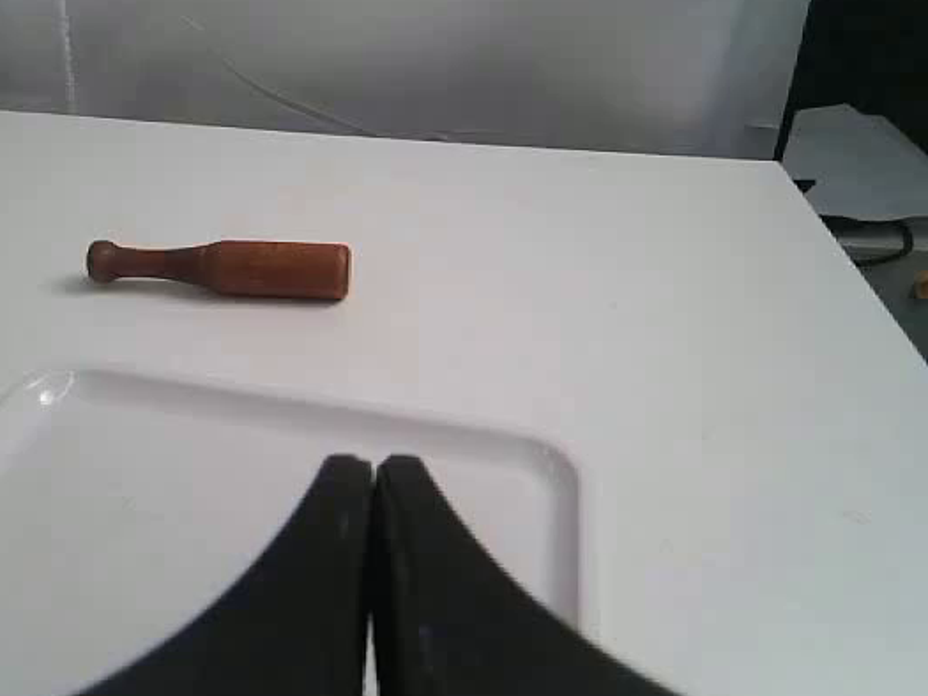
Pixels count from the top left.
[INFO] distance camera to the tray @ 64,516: 35.3cm
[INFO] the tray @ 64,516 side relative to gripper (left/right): left
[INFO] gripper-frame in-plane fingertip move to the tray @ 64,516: left by 11.8cm / down by 12.4cm
